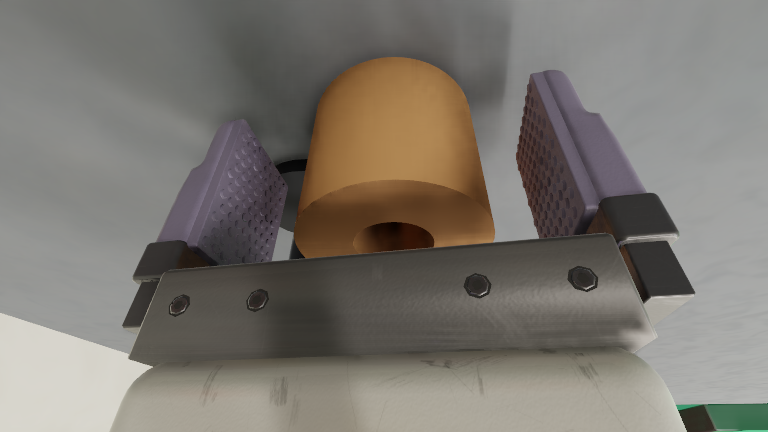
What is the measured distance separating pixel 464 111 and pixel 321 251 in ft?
0.24

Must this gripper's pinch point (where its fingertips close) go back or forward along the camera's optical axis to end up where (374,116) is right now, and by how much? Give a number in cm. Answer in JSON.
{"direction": "back", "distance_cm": 2.0}

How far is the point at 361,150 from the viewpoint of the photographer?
100 mm

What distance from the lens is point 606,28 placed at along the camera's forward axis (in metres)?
0.12

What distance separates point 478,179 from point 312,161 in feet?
0.18

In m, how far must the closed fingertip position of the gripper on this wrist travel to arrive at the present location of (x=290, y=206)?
0.08

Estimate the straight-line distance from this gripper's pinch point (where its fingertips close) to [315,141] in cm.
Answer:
2.7

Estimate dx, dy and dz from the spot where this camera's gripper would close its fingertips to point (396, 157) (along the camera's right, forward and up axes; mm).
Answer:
(2, -32, -12)

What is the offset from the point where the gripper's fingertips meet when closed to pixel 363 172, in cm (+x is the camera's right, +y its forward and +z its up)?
(-0.7, -3.3, -1.6)

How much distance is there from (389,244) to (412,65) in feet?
0.22

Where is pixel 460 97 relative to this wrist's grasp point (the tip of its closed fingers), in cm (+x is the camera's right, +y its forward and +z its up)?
(2.8, 0.3, 1.7)

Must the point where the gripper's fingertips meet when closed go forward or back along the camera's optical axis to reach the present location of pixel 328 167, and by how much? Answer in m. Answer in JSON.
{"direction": "back", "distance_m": 0.025}

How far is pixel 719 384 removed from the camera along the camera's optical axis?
24.90 inches

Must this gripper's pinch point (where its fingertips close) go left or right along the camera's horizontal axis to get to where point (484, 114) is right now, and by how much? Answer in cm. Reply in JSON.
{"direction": "right", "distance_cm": 4.2}

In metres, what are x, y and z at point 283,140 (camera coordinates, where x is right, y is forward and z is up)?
(-0.047, 0.160, 0.035)

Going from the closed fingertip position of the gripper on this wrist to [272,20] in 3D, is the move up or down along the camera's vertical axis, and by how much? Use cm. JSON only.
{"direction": "up", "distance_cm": 3.8}

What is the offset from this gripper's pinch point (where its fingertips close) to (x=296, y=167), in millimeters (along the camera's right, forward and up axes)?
(-44, 39, -5)

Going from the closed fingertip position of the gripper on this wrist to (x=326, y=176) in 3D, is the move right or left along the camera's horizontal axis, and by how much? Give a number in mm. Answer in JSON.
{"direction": "left", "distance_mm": 18}

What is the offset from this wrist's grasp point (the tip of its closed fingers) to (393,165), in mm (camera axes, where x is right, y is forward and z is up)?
(1, -33, -15)

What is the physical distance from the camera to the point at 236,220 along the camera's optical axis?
110 mm
